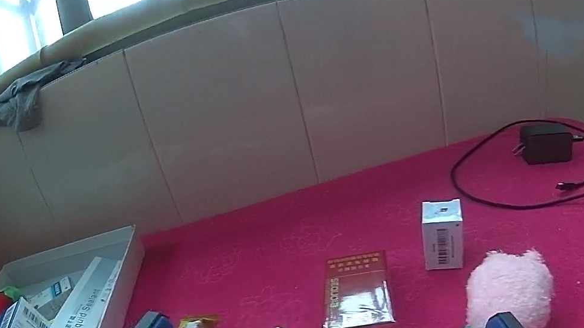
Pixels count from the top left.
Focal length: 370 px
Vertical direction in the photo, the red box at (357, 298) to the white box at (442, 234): up.
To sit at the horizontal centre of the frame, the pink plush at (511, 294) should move left.
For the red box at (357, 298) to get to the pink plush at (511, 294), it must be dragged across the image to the right.
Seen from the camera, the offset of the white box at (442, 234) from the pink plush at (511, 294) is 2.2 cm left, 3.3 cm up and 8.0 cm forward.
